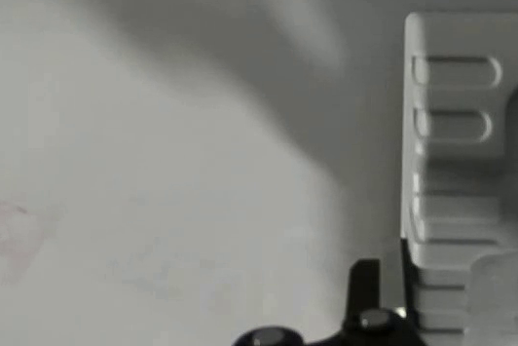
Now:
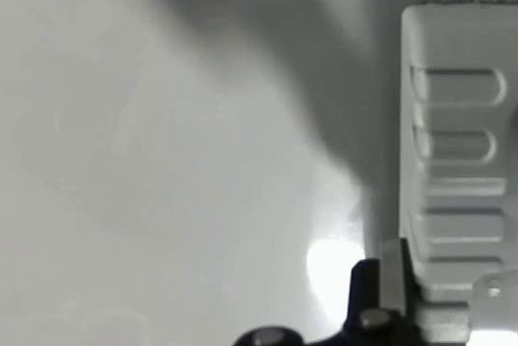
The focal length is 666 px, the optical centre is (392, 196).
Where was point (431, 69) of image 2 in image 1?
moved
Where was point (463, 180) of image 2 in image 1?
moved
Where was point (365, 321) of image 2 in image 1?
on the gripper
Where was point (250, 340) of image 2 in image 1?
on the gripper
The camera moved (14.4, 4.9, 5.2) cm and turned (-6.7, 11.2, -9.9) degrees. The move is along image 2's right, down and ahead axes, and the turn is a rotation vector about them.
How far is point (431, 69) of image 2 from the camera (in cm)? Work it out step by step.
Match in image 1: it moved, so can't triangulate
Estimated depth ≈ 13.2 cm
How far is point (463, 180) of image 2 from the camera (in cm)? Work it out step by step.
Match in image 1: it moved, so can't triangulate
Estimated depth ≈ 13.7 cm
